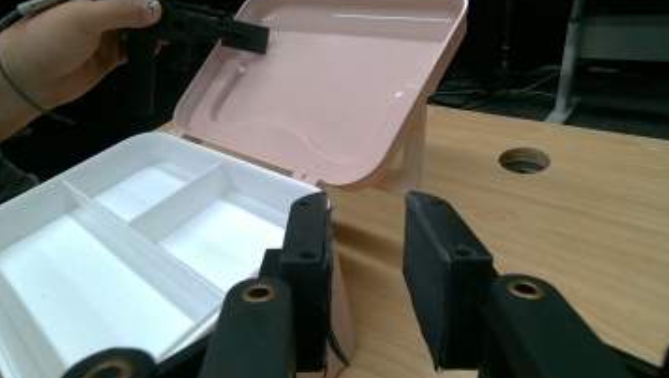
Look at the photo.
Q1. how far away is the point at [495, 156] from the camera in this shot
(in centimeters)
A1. Approximately 44.5 cm

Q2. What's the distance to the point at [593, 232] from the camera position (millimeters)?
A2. Approximately 333 mm

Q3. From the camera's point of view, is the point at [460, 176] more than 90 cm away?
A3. No

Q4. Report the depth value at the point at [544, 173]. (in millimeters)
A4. Approximately 406 mm

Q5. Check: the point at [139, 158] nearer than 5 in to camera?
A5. No

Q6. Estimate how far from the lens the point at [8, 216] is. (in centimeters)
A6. Approximately 27.7 cm

